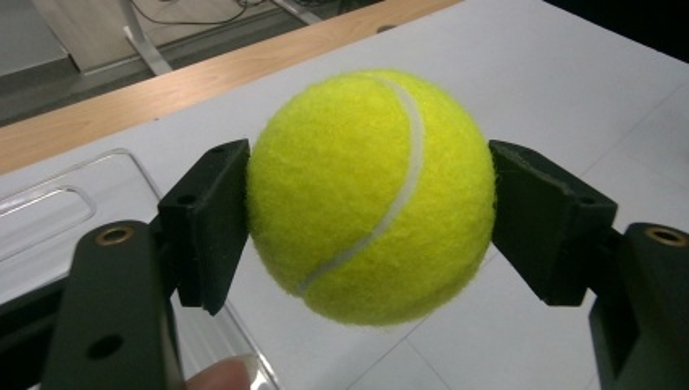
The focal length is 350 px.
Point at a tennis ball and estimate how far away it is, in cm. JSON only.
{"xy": [371, 179], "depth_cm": 8.0}
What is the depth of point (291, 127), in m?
0.091
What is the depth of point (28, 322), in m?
0.067
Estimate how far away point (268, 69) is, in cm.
44.5
